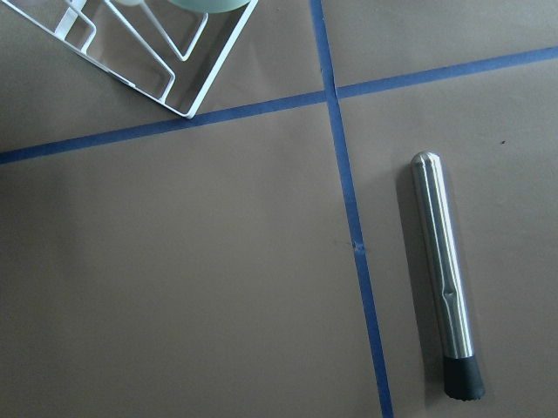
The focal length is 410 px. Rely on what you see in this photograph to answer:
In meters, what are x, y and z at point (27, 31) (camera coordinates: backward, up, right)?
(-0.343, 0.153, -0.215)

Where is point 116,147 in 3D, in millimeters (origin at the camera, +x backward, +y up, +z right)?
(-348, 55, -140)

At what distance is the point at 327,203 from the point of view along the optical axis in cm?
34.8

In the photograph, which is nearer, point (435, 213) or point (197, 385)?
point (435, 213)

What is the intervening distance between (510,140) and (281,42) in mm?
210

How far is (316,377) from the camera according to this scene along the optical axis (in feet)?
1.17

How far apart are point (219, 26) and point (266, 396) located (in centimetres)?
32.2

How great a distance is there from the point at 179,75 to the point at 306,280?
20.6 centimetres

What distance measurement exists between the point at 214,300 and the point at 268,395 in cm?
9.8

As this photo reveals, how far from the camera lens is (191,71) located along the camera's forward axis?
13.44 inches

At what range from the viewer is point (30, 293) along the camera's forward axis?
0.36 m

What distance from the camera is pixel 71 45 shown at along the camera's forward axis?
0.32 m

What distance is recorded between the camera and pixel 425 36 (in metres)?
0.34

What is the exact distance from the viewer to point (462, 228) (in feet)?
1.14

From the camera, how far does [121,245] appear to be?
1.158 feet

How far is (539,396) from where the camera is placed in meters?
0.35

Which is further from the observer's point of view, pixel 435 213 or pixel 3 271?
pixel 3 271

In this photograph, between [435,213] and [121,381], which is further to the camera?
[121,381]

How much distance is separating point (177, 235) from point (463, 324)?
0.822 feet

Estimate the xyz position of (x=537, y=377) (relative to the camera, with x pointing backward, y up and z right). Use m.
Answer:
(-0.354, -0.146, 0.226)

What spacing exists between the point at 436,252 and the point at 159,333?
0.809 feet
